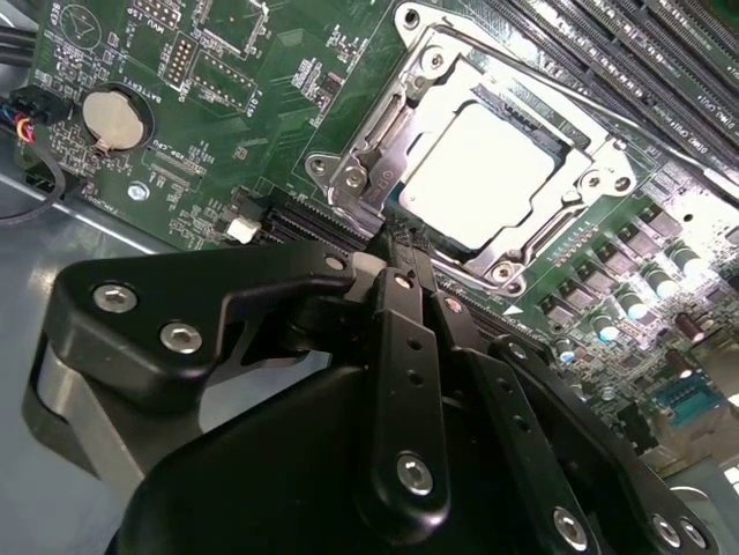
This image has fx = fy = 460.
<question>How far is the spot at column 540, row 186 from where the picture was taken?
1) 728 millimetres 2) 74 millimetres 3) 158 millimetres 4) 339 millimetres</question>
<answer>3</answer>
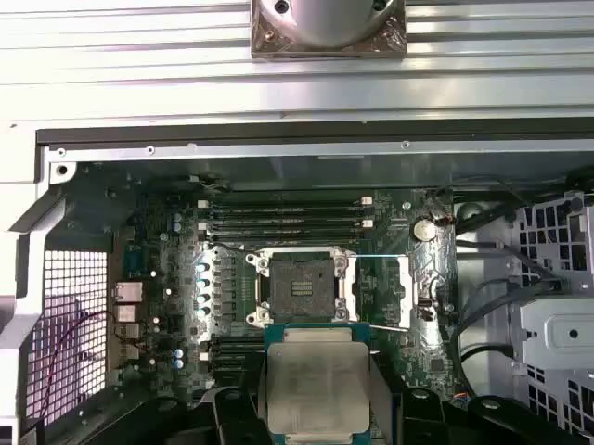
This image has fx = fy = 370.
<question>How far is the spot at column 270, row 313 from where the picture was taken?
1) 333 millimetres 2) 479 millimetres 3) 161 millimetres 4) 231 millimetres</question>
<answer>1</answer>
